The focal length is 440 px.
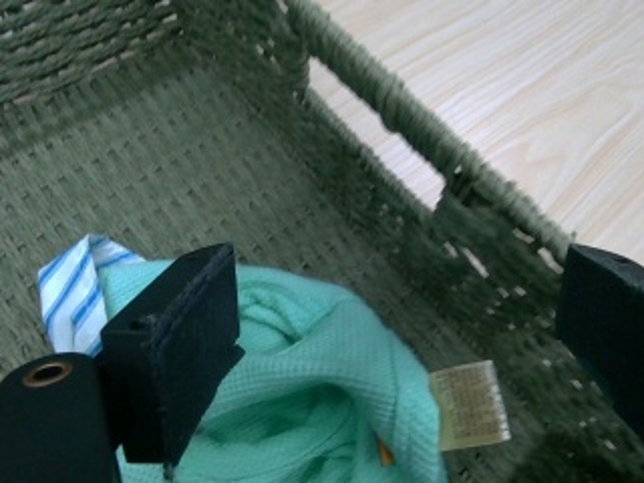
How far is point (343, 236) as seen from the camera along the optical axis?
0.799 ft

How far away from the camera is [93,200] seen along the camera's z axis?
0.26m

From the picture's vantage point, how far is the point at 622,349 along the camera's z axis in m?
0.07

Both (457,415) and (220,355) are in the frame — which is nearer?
(220,355)

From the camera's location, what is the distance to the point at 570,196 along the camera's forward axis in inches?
10.05

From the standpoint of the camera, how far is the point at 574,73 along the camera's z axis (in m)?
0.30

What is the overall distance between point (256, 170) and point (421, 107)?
144 mm

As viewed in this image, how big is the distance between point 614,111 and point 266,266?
0.26m

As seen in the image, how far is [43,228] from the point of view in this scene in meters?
0.25

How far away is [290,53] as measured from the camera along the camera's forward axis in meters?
0.18

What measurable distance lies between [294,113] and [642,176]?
22.3cm

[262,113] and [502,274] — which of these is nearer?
[502,274]

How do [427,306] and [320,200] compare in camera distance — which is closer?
[427,306]

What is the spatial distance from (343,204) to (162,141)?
4.63 inches

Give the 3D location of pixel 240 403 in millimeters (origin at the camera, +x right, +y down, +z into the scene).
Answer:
(-32, 64, 174)

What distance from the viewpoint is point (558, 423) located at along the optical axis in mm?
184

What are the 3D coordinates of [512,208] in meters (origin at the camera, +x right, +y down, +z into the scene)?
(0.055, -0.010, 0.122)

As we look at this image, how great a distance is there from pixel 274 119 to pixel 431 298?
0.448ft

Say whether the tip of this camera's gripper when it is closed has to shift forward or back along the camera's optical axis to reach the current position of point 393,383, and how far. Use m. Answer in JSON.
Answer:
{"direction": "forward", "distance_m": 0.054}

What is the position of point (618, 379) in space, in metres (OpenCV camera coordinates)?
(0.055, 0.026, 0.076)

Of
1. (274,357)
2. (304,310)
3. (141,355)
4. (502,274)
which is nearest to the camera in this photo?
(141,355)

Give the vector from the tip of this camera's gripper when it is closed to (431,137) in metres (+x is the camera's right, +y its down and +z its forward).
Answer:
(0.014, -0.040, 0.020)

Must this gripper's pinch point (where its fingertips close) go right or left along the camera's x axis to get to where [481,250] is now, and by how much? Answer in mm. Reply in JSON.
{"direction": "right", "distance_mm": 37}

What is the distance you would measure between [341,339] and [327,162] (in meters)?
0.09

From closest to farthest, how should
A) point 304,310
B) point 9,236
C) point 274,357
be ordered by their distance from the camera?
point 274,357 → point 304,310 → point 9,236

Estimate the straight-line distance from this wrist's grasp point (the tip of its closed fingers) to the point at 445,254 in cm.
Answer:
7.3

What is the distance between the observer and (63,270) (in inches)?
7.92
